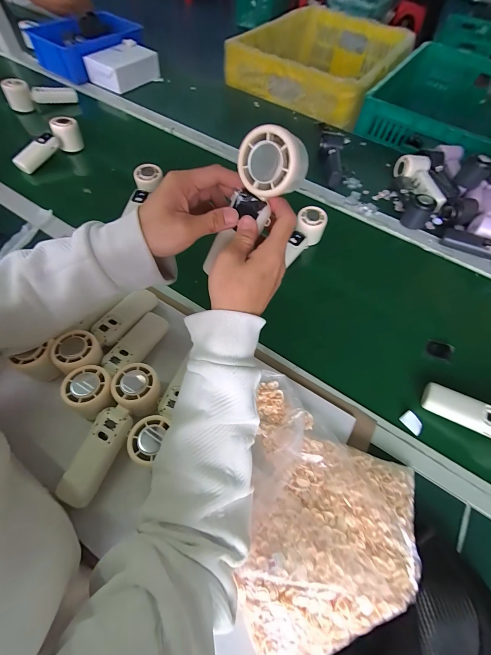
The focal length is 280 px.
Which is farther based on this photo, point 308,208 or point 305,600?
point 308,208

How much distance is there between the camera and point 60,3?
1.125 meters

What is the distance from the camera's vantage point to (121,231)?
27.9cm

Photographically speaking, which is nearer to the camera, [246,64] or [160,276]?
[160,276]

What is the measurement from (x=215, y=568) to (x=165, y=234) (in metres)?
0.293

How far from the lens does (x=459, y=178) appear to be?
24.27 inches

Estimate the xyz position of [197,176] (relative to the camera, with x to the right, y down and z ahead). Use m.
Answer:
(-0.047, -0.148, 0.270)

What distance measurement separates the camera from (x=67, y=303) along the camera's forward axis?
29.8cm

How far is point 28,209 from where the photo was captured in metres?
0.562

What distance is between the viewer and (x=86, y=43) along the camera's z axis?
0.789 metres

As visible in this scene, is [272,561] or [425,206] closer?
[272,561]

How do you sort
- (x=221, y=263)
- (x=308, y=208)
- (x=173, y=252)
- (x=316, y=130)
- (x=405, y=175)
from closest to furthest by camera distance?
1. (x=221, y=263)
2. (x=173, y=252)
3. (x=308, y=208)
4. (x=405, y=175)
5. (x=316, y=130)

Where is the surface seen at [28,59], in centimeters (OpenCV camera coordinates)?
(-69.2, -85.4, 87.5)

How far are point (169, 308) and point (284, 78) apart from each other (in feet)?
3.051

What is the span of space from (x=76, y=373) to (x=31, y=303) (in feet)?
0.330

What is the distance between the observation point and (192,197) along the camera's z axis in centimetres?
28.2

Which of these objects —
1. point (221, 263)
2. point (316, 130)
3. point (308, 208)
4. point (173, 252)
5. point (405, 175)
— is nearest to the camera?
point (221, 263)

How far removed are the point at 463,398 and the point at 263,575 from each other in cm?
35.2

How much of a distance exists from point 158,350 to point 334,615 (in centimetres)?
36.2

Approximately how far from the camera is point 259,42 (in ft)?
3.253

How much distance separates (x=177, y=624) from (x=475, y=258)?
0.730 metres

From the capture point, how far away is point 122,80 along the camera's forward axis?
80.9cm

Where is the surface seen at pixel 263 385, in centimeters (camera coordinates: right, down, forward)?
(2.6, 8.4, 39.8)
